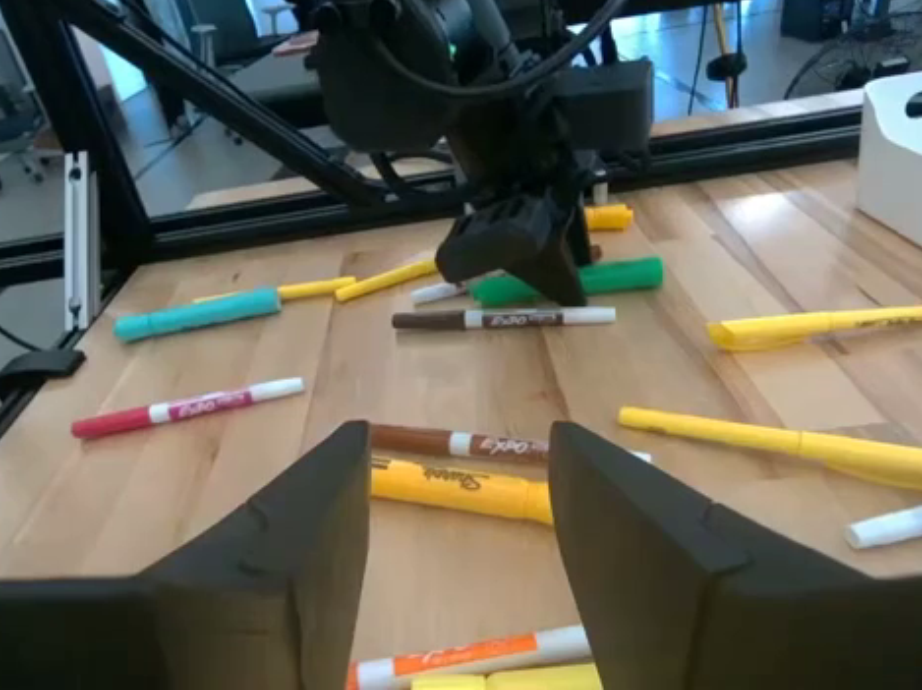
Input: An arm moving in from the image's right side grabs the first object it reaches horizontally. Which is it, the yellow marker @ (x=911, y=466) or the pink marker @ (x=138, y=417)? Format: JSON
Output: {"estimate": "the yellow marker"}
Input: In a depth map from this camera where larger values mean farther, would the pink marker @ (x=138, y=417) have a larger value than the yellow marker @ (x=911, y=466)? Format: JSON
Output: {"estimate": "yes"}
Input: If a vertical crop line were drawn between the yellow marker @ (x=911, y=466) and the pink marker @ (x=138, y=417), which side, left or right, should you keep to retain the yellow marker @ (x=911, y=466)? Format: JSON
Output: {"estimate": "right"}
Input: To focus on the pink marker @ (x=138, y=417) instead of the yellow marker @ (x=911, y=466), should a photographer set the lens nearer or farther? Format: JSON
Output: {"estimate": "farther"}
